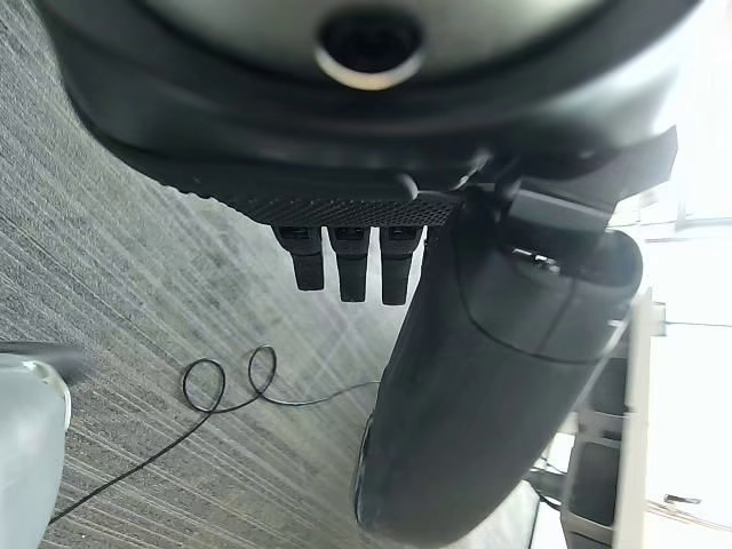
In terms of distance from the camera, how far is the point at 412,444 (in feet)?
0.241

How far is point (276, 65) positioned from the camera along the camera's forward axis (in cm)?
4.5

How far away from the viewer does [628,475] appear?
81.3cm

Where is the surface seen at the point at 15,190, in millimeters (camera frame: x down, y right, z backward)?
(-127, -479, -446)

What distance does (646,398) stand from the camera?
2.979 feet

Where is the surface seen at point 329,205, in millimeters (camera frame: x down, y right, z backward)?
(-21, -13, -87)

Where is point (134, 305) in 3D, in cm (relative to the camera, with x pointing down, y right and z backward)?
(2.9, -39.9, -55.9)

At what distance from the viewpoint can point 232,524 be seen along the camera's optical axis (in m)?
0.702

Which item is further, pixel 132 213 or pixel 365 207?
pixel 132 213

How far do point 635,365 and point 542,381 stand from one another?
46.33 inches

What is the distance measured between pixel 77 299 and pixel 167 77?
621 millimetres

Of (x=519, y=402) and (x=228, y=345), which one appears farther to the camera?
(x=228, y=345)

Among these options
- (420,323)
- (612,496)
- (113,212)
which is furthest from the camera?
(612,496)

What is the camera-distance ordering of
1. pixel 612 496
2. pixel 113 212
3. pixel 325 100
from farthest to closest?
pixel 612 496, pixel 113 212, pixel 325 100

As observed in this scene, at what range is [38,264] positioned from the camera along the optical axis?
1.541 feet

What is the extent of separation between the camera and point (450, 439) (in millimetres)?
70

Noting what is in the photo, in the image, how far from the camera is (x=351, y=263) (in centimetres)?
16.0

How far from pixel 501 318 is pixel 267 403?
0.790 m

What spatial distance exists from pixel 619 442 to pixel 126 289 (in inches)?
45.46

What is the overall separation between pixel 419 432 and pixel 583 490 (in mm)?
1073

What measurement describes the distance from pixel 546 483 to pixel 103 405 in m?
1.081

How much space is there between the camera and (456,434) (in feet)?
0.228

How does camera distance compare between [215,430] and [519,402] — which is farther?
[215,430]
